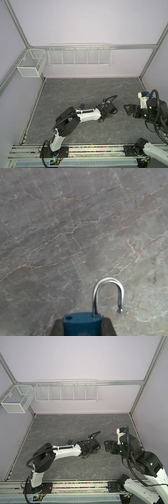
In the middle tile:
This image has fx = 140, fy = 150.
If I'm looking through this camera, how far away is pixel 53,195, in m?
0.129 m.
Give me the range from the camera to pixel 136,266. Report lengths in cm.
14.9 cm.
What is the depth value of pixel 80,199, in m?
0.135 m.
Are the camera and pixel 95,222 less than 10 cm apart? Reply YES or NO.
NO.
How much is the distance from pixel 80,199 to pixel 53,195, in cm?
2.5 cm.
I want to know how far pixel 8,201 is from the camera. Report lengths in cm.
11.8 cm.
